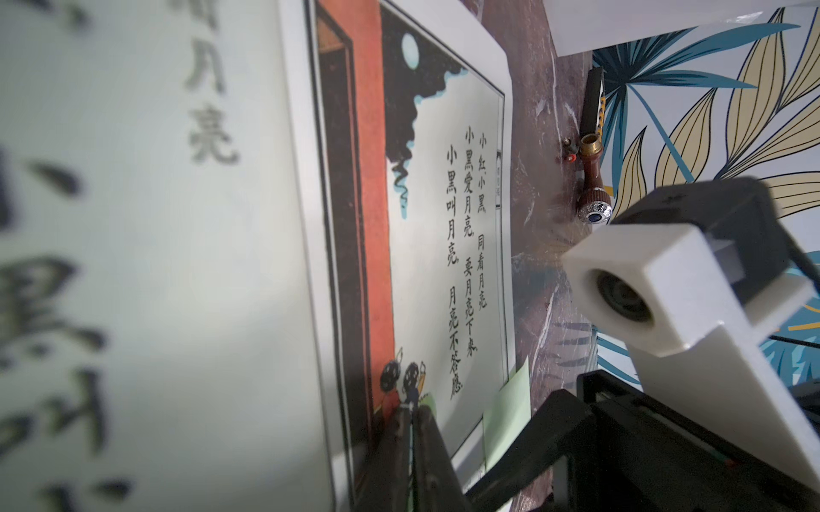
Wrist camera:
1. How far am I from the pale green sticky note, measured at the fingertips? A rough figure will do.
12 cm
